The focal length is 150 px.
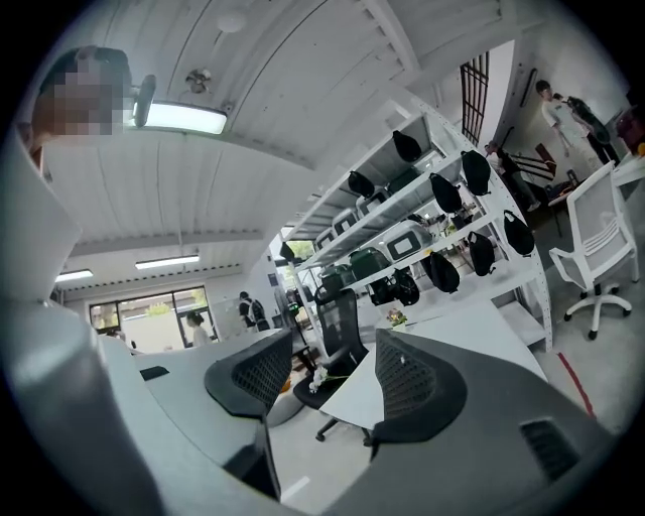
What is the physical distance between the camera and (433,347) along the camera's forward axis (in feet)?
0.198

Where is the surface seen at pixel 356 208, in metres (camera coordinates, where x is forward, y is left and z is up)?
(1.355, -0.268, 0.458)

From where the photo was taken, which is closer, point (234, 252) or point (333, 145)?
point (333, 145)

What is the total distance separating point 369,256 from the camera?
1.293 meters

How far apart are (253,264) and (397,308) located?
404.2cm

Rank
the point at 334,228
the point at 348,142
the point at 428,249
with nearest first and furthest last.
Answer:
the point at 428,249, the point at 334,228, the point at 348,142

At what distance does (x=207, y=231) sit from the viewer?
2.463 meters

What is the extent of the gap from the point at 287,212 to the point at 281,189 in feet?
1.570

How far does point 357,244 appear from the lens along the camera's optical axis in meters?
1.826

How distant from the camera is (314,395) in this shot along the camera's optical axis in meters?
0.793

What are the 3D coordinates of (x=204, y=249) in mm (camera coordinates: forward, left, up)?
(2916, 2802, 187)

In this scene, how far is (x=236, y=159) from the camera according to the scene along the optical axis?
5.061ft

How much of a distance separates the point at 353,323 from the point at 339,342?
0.796ft

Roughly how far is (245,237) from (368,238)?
8.552ft

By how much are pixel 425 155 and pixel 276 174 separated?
196.5 centimetres

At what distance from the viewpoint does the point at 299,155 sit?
1.927 metres

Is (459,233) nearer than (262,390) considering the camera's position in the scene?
No

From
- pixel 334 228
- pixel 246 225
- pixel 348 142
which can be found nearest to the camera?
pixel 334 228

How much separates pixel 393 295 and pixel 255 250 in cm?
346.3

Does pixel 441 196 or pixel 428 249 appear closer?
pixel 441 196

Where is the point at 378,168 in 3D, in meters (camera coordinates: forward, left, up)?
(1.228, -0.462, 0.804)

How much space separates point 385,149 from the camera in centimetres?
101.0

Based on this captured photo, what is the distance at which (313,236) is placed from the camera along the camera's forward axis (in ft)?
7.022
